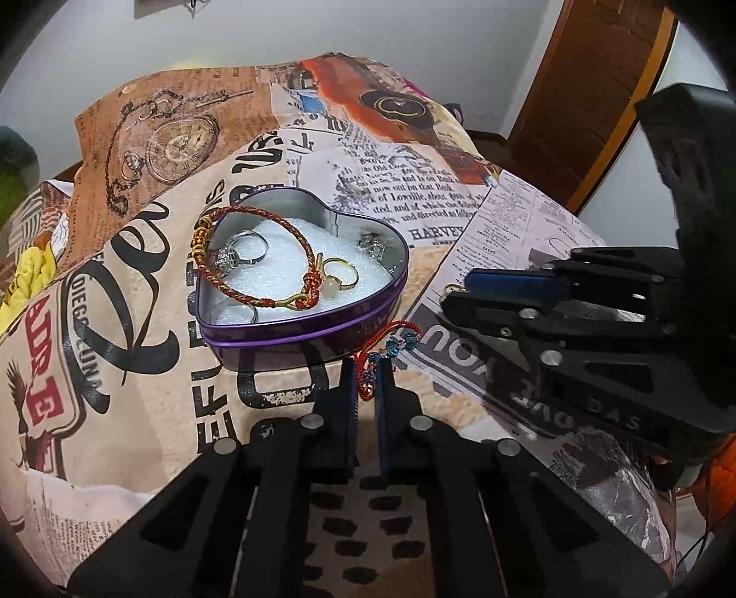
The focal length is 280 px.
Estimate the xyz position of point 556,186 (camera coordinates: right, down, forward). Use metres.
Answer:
(1.236, -0.719, 1.452)

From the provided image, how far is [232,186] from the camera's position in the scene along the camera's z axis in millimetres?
176

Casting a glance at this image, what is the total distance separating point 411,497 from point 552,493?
0.188 ft

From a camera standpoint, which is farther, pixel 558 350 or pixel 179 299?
pixel 179 299

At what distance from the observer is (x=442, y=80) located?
4.121 feet

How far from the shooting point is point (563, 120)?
3.960 feet

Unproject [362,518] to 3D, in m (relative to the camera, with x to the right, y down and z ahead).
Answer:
(-0.002, 0.080, 0.079)

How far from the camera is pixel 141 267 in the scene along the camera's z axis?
152 mm

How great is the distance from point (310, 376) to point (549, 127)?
6.777ft

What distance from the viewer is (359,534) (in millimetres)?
73

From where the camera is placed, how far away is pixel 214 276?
0.103m

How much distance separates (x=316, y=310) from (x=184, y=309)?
0.083m

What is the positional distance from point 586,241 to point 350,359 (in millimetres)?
254

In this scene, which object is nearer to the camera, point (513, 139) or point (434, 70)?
point (434, 70)

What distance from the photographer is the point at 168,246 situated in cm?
16.9

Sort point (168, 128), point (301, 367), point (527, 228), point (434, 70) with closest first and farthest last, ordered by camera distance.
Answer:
point (301, 367) → point (527, 228) → point (168, 128) → point (434, 70)

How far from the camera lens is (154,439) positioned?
9.2 centimetres
